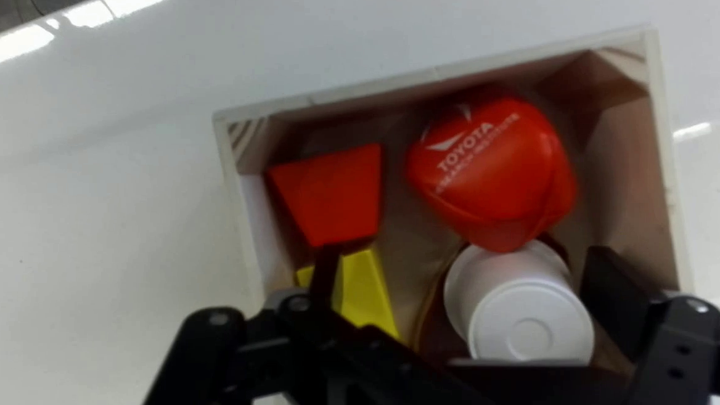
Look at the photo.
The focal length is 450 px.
Question: The red block located at <336, 196> is how far from the camera in mm? Tell me briefly.
Answer: Looks like 156 mm.

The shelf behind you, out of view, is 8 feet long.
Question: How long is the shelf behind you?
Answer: 8 feet

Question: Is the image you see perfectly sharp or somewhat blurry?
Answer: Somewhat blurry

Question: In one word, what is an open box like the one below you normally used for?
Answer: Storage

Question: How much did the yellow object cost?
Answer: I can't tell its price from the photo.

